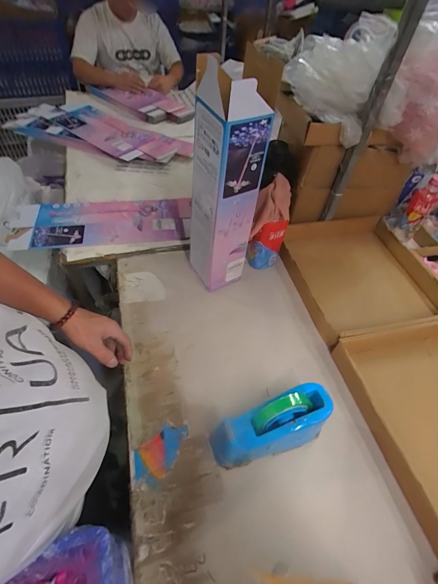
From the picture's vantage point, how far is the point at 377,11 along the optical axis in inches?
23.69

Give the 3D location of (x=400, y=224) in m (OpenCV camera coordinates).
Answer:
(0.557, -0.208, 0.957)

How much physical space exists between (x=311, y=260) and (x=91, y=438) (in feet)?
2.502

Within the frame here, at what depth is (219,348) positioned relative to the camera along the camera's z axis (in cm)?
69.7

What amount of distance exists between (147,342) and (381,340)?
52.6cm

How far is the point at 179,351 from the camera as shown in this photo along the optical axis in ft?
2.218

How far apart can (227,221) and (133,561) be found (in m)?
0.578

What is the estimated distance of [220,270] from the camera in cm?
72.6

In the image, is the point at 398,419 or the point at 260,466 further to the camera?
the point at 398,419

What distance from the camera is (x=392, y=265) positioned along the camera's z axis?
911 millimetres

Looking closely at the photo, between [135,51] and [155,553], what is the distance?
2.199 m

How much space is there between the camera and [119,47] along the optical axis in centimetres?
172.7

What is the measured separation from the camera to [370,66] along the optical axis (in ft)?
2.132

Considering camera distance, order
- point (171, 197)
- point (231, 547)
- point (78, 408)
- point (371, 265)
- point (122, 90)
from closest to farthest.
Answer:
point (78, 408) < point (231, 547) < point (371, 265) < point (171, 197) < point (122, 90)

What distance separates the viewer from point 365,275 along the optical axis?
880 millimetres

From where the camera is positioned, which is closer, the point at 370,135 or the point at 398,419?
the point at 398,419

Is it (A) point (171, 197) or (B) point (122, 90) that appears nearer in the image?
(A) point (171, 197)

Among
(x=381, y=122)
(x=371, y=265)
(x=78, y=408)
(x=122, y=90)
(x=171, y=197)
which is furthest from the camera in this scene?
(x=122, y=90)

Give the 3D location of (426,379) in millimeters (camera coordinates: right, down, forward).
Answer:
(444, 187, 667)

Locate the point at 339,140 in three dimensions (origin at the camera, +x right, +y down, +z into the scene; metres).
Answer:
(0.295, -0.371, 0.761)

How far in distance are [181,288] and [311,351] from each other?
346mm

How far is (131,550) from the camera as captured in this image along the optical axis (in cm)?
45.6

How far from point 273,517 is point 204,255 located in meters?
0.505
